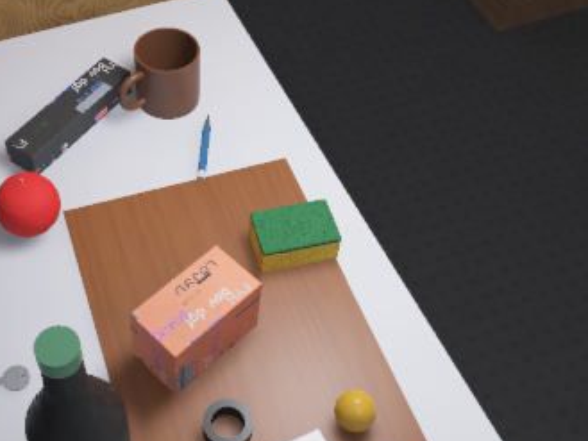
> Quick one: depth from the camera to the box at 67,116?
Around 1023 millimeters
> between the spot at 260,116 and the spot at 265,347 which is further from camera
The spot at 260,116
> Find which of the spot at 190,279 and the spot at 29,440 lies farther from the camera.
The spot at 190,279
